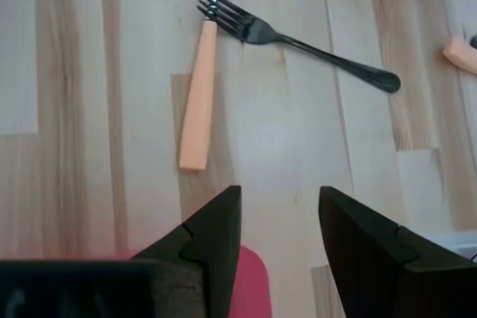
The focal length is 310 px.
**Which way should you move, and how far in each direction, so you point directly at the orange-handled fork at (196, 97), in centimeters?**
Shift it 5.0 cm to the left and 1.1 cm up.

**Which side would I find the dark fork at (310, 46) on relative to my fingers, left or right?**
Confirmed: right.

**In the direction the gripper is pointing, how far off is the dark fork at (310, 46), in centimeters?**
Around 16.6 cm forward.

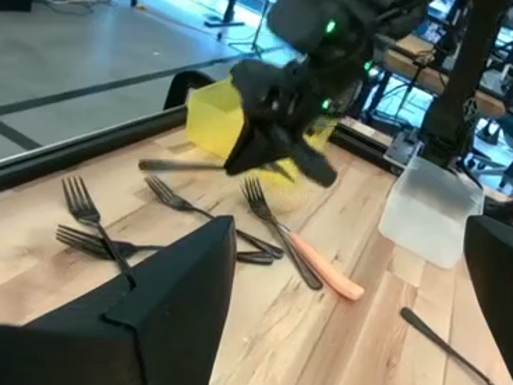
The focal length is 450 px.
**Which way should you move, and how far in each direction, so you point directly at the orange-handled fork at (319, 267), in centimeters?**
Shift it 0.1 cm to the left and 22.3 cm down.

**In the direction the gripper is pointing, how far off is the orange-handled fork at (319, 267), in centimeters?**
Around 32.4 cm forward.

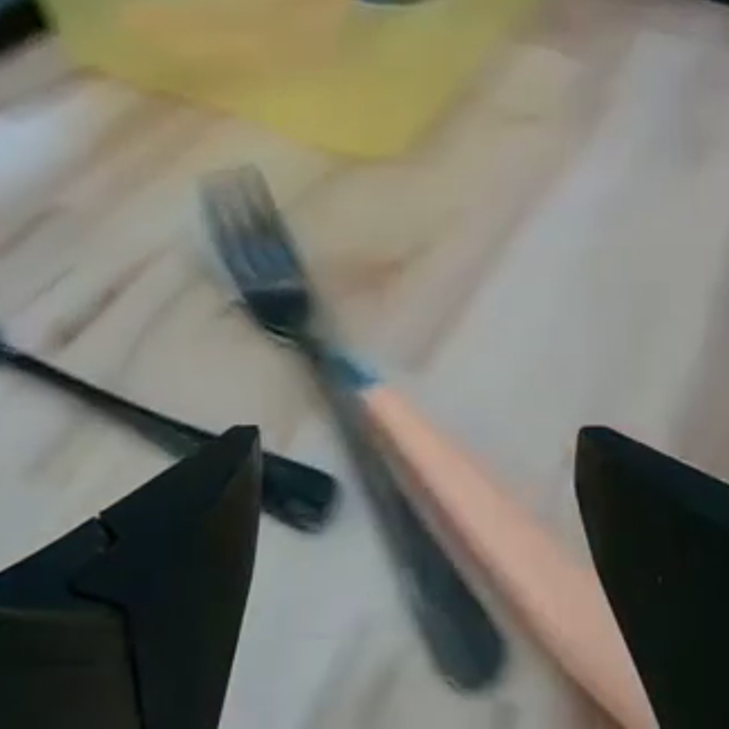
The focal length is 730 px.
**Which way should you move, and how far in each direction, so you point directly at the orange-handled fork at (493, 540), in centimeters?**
Shift it 2.4 cm to the right and 5.5 cm down.

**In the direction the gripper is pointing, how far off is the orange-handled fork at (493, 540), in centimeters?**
Around 5.6 cm forward.

